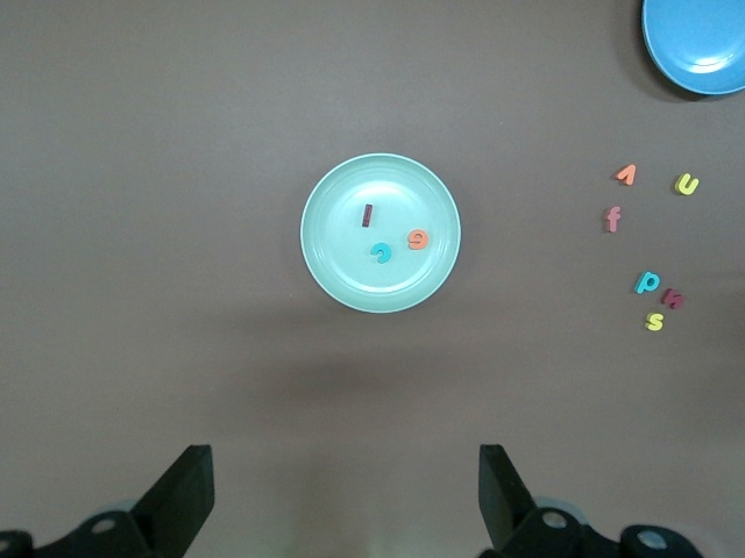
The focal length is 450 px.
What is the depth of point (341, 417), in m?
0.625
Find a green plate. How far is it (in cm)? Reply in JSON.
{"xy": [338, 262], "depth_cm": 57.8}
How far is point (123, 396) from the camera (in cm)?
60.3
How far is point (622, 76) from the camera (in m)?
0.564
